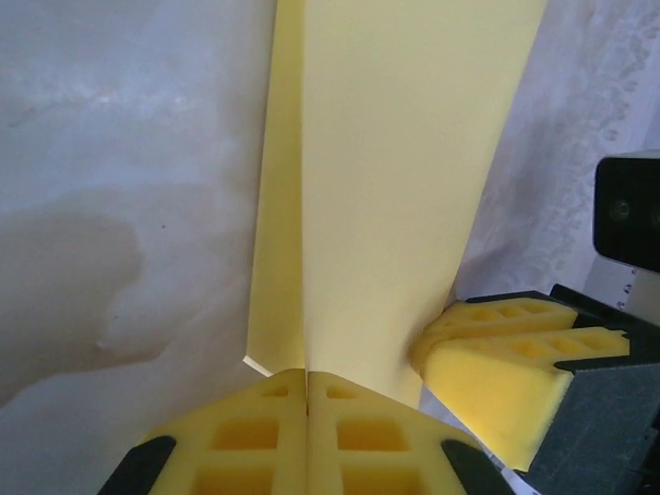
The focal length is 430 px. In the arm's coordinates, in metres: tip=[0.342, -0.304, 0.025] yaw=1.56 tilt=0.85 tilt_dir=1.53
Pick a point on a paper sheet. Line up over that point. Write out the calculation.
Paper sheet: pixel (398, 168)
Spot straight below the gripper: (280, 374)
Gap right in the picture: about 0.037 m
Gap up in the picture: about 0.041 m
Picture right, in the arm's axes = (cos(yaw), sin(yaw)) = (cos(1.56), sin(1.56)) = (0.011, 1.000)
Picture up, in the arm's axes = (-sin(yaw), cos(yaw)) = (-1.000, 0.011)
Move = gap right * picture right + gap up * picture up = 0.037 * (0.011, 1.000) + 0.041 * (-1.000, 0.011) = (-0.041, 0.037) m
New position = tip + move = (0.342, -0.304) + (-0.041, 0.037) = (0.301, -0.267) m
Distance to move = sqrt((-0.041)^2 + 0.037^2) = 0.055 m
Lined up already (within 0.02 m)? 0.055 >= 0.02, so no
